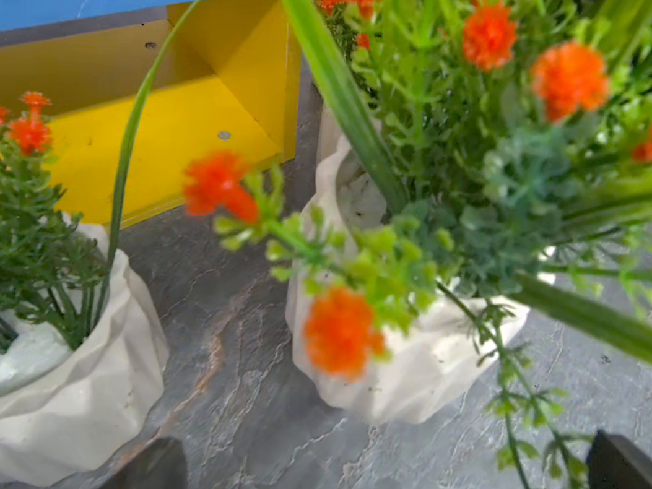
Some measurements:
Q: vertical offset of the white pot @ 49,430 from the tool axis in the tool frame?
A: down: 4.7 cm
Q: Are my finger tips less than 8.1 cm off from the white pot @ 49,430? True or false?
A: false
